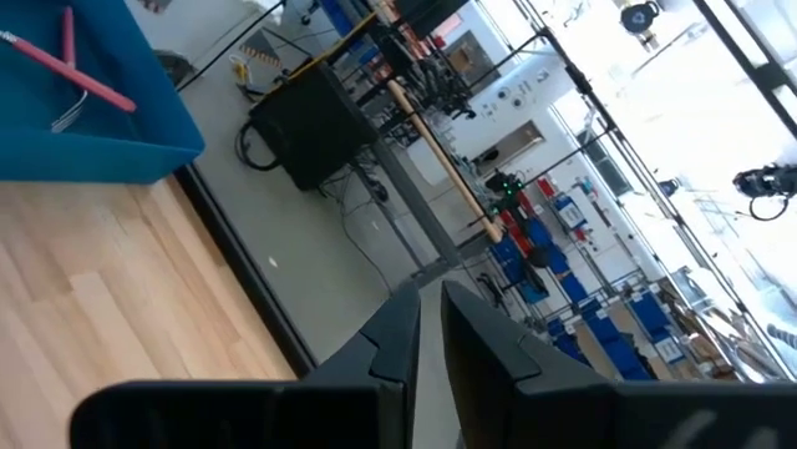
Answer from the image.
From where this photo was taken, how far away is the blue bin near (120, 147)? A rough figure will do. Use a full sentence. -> In camera coordinates, the blue bin has a depth of 32cm.
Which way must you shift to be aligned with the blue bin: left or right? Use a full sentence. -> In the photo, the blue bin is found to the left of the gripper.
